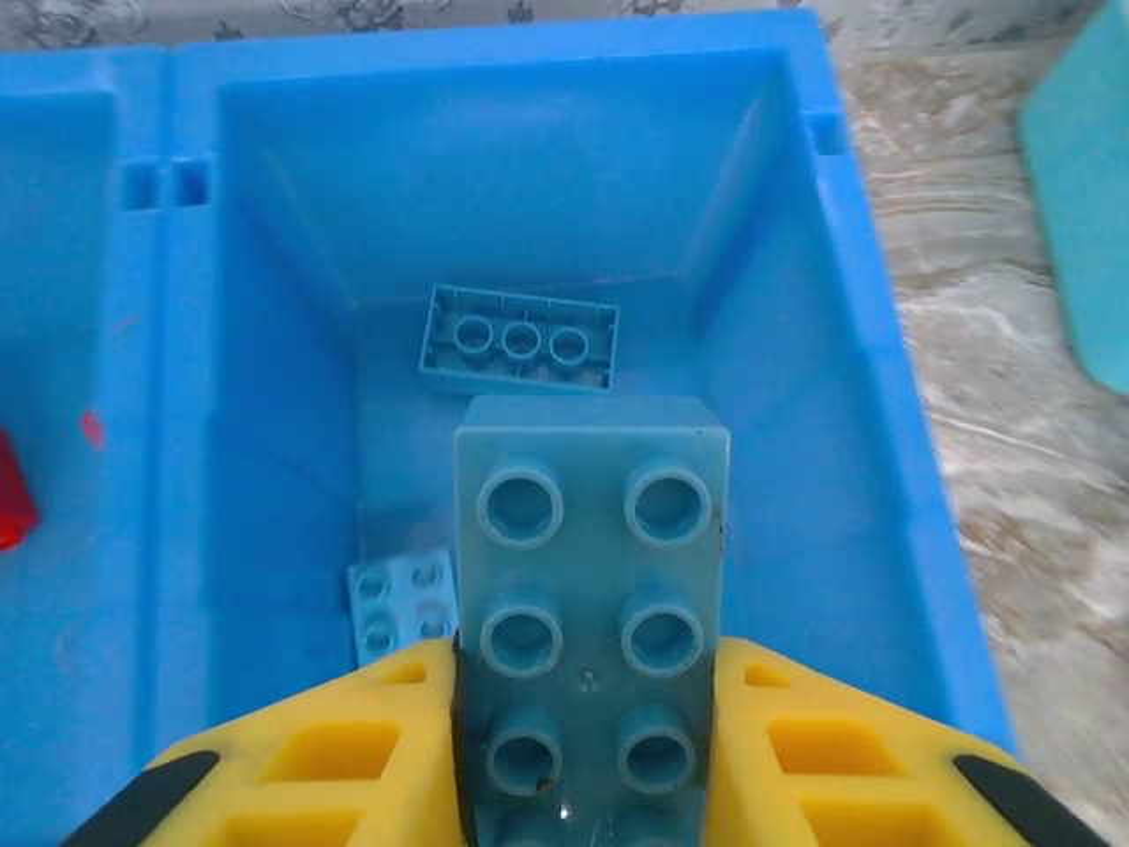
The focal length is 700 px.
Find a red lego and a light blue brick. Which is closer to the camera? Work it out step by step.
Red lego: at (18, 507), depth ≈ 22.4 cm
Light blue brick: at (590, 498), depth ≈ 7.7 cm
Comparison: 7.7 < 22.4
Answer: light blue brick
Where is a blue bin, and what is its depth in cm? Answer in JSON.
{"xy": [653, 168], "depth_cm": 19.9}
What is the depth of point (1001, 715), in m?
0.124
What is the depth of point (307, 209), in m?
0.195
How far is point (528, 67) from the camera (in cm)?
15.9
